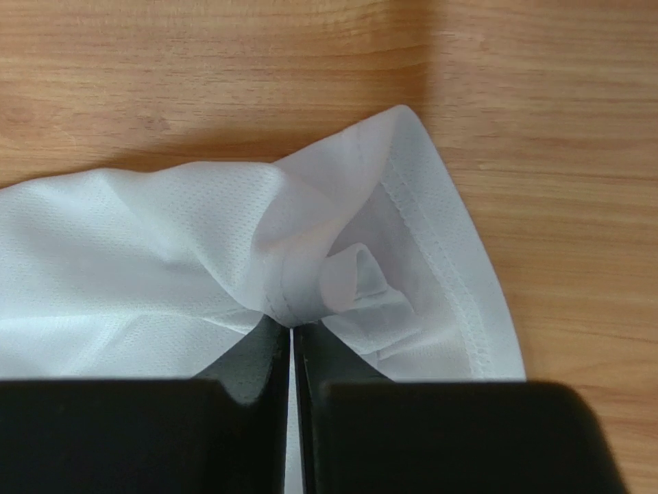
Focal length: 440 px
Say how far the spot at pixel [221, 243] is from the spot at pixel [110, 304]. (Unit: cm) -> 5.2 cm
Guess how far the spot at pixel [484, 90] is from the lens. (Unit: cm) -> 11.7 cm
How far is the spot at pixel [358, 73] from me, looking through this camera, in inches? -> 4.6 in
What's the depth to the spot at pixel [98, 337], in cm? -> 16.4 cm
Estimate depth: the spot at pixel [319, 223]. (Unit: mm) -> 129 mm
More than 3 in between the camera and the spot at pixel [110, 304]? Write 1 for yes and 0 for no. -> 1
